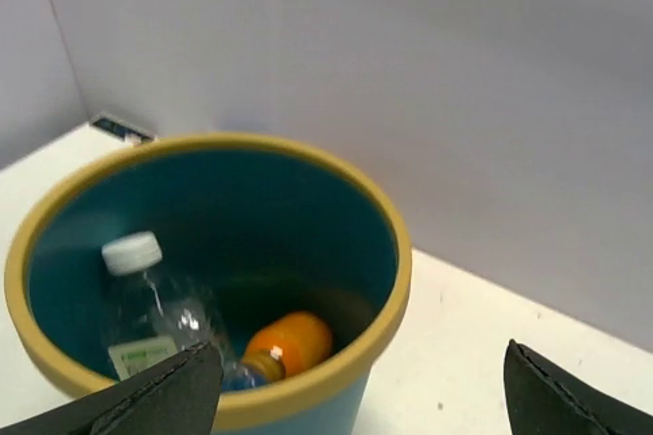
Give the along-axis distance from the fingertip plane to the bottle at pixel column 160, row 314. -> 160 mm.
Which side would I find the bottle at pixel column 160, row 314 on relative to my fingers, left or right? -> Left.
